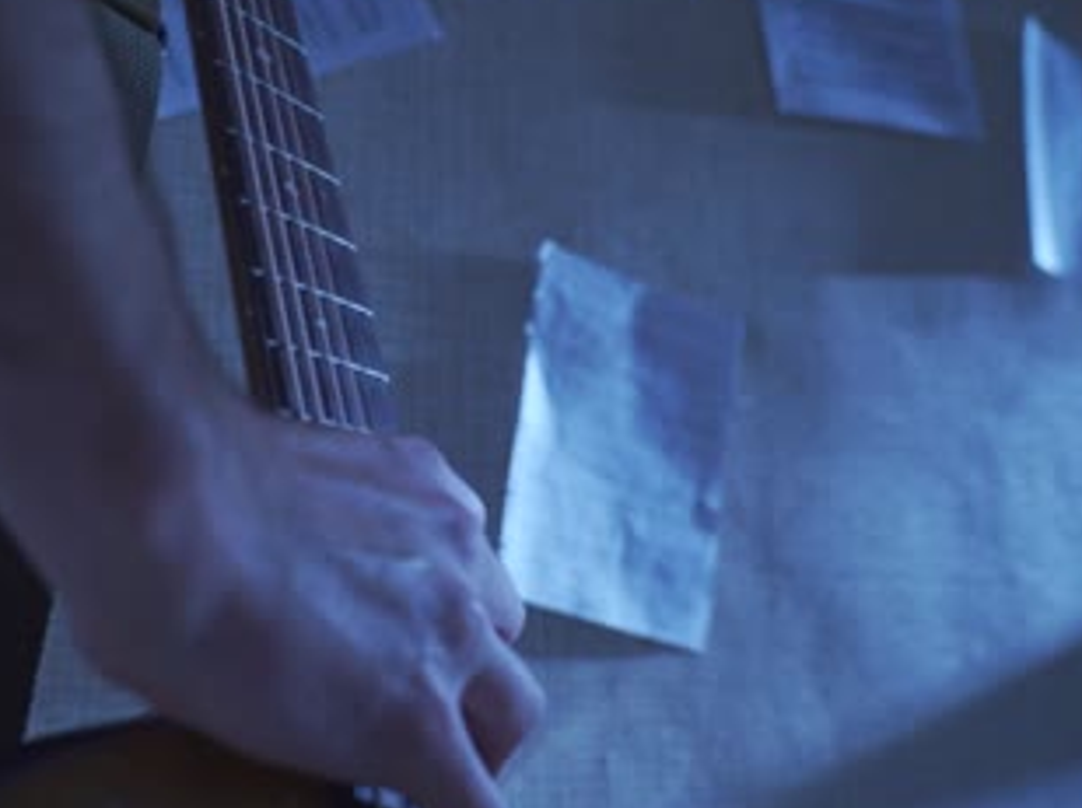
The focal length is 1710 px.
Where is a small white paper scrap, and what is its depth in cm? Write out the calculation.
Position in the image: (621, 452)
Opposite edges: (611, 271), (625, 631)
Span in pixels = √((625 - 611)² + (631 - 271)²) = 360 px
True span ≈ 20.0 cm
Distance = focal length × true span / span in pixels = 1710 × 20.0 / 360 = 95.0 cm
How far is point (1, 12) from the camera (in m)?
0.475
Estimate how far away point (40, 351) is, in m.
0.484
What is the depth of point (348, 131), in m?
0.932
